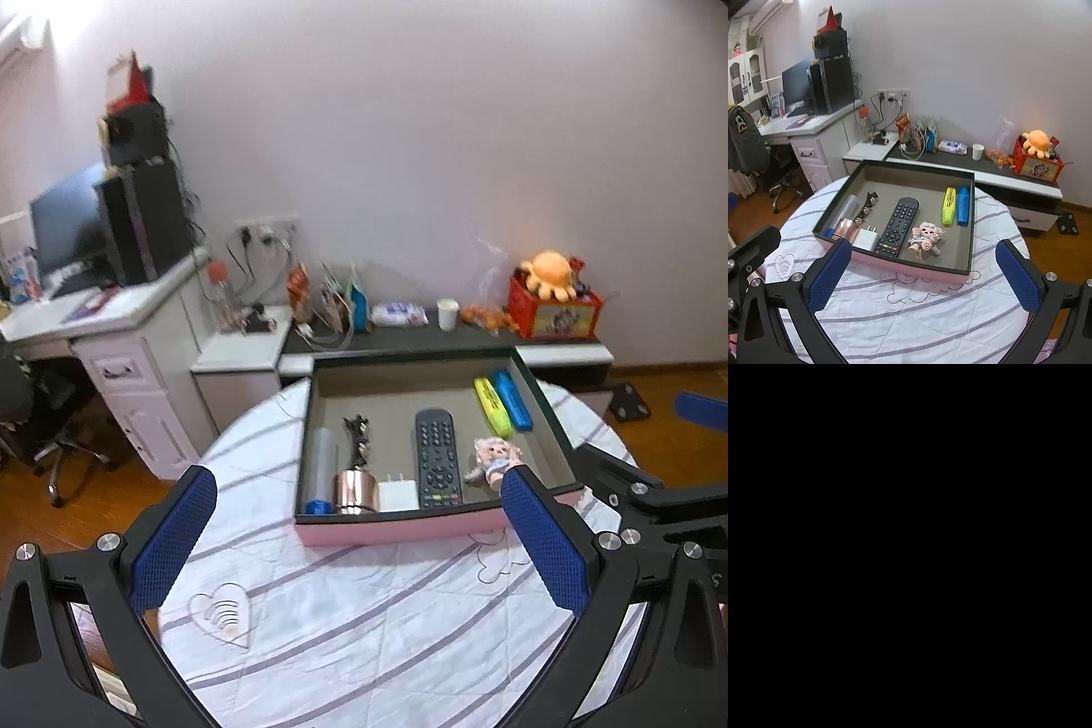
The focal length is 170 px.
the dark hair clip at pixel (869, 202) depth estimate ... 38 centimetres
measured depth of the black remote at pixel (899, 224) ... 32 centimetres
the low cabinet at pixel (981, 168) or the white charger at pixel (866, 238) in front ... The white charger
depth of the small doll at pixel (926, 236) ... 27 centimetres
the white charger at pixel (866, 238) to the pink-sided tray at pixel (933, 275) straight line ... 14 centimetres
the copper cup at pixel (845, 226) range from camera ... 29 centimetres
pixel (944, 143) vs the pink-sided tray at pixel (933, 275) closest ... The pink-sided tray at pixel (933, 275)
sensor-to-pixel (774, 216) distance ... 128 centimetres
